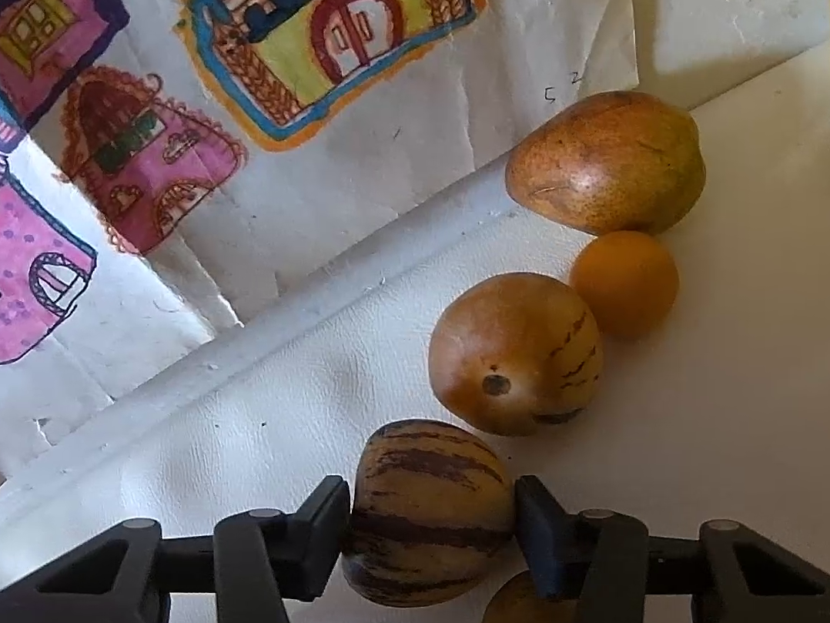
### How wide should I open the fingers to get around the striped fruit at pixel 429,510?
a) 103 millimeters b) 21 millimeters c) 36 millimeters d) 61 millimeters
c

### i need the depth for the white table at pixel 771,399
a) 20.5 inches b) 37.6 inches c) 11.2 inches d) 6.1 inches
d

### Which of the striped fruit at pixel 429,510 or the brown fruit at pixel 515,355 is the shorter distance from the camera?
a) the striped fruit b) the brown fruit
a

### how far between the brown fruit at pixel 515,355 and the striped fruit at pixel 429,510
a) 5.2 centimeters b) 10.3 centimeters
a

